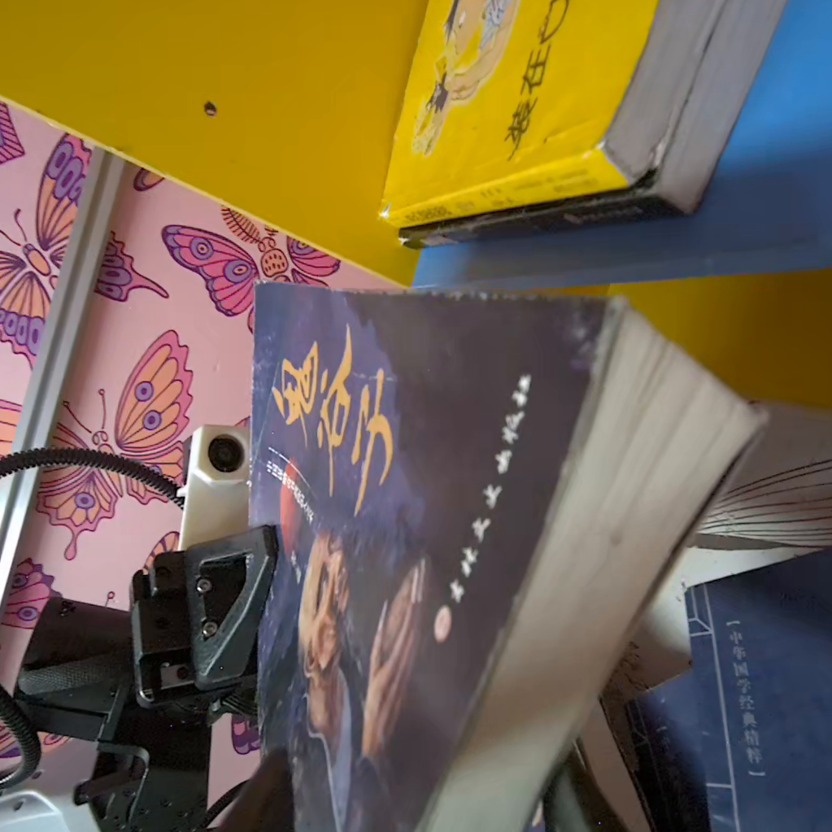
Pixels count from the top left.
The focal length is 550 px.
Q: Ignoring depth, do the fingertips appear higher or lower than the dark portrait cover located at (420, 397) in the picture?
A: The fingertips are lower in the picture.
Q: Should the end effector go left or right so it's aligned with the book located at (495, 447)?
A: I'm going with right.
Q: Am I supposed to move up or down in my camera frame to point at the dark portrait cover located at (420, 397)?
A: Up, in its own frame.
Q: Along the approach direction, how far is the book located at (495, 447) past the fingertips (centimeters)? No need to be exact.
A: The book located at (495, 447) is 1 centimeter ahead.
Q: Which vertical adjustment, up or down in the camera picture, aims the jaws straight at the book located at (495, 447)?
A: Up, toward the book located at (495, 447).
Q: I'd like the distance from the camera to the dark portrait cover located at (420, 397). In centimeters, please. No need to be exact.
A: Around 10 centimeters.
